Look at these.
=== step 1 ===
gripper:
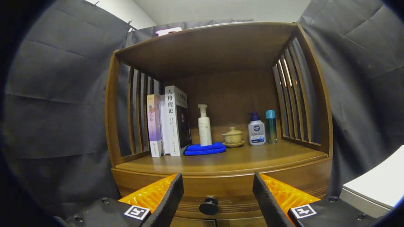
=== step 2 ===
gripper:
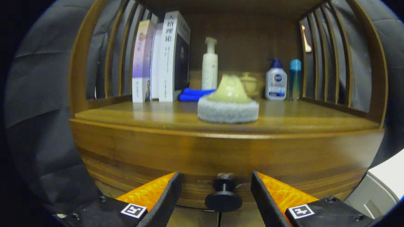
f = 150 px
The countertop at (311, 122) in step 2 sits 14.7 cm from the camera.
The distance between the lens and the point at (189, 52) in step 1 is 44.9 cm.
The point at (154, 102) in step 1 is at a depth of 46.5 cm.
